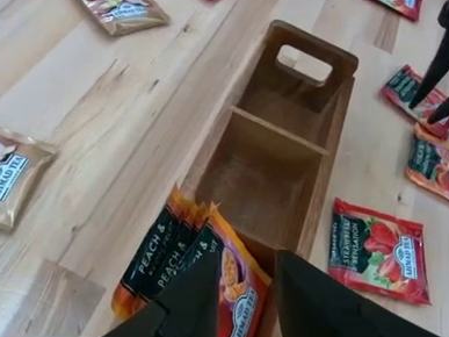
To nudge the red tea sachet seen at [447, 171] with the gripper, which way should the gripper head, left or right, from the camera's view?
right

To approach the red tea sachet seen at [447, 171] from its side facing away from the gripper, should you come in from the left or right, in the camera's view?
right

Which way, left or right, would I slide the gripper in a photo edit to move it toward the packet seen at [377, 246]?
right

